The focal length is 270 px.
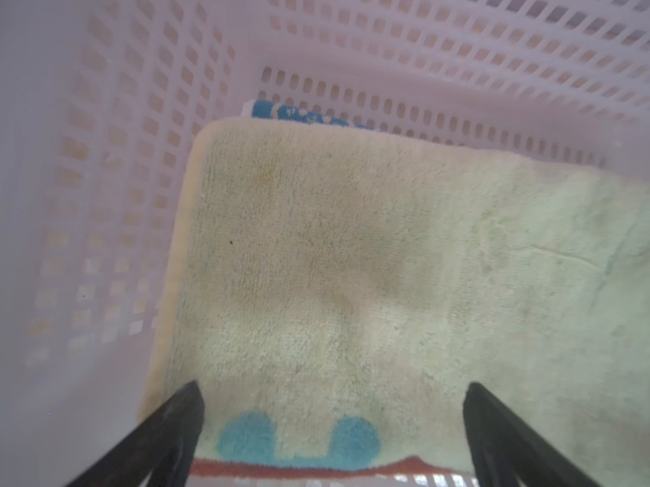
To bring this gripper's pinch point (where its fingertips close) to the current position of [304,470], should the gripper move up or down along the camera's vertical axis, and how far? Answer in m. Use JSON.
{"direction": "down", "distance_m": 0.042}

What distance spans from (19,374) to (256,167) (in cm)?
11.0

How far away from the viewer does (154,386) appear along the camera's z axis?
0.10 m

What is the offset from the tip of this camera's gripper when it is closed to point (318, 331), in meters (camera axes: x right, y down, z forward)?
(-0.004, -0.013, 0.031)

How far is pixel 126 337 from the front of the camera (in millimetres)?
140

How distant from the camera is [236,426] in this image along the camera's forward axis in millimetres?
107

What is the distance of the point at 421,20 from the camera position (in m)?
0.14

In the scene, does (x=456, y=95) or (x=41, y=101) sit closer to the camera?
(x=41, y=101)

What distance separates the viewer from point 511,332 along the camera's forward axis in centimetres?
13.1

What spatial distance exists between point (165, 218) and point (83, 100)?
0.06 meters

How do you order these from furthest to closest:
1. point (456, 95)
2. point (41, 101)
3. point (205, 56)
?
point (456, 95) → point (205, 56) → point (41, 101)

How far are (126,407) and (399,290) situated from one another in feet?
0.45

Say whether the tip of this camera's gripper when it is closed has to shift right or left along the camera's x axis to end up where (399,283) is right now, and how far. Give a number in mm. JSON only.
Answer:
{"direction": "right", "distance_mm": 33}

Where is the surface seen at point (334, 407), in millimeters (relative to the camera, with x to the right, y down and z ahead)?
(5, 67, 119)

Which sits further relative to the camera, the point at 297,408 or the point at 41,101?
the point at 297,408

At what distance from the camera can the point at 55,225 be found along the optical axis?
0.323 feet

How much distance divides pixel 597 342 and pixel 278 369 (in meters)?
0.16

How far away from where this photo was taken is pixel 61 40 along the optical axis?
0.09 m

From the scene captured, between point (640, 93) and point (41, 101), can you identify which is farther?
point (640, 93)

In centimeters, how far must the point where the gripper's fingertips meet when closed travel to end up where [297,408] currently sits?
2.8

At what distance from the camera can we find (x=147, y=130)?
122 mm

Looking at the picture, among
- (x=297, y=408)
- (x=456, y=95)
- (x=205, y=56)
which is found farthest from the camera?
(x=456, y=95)

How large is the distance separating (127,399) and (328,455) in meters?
0.10

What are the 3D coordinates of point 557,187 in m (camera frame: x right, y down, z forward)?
(0.105, -0.023, 0.119)

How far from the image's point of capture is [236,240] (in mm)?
120

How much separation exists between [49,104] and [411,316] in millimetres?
153

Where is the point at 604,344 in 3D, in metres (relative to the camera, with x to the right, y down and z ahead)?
(0.142, 0.048, 0.135)
